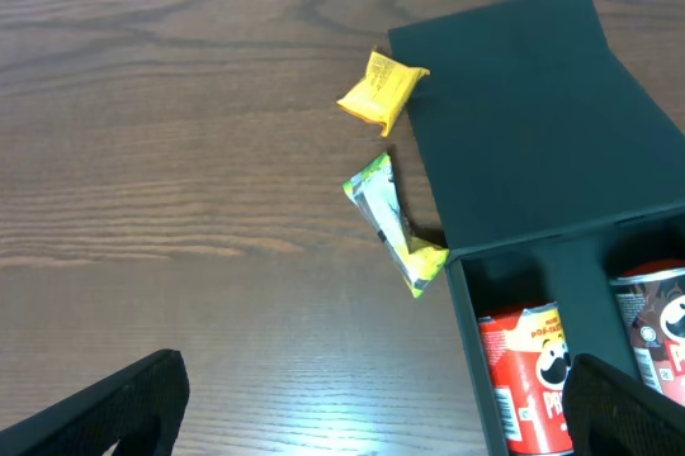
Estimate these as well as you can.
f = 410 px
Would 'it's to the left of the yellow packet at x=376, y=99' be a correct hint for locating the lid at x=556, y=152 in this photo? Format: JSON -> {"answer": "no"}
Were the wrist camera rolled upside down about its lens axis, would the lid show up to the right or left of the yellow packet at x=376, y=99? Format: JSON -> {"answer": "left"}
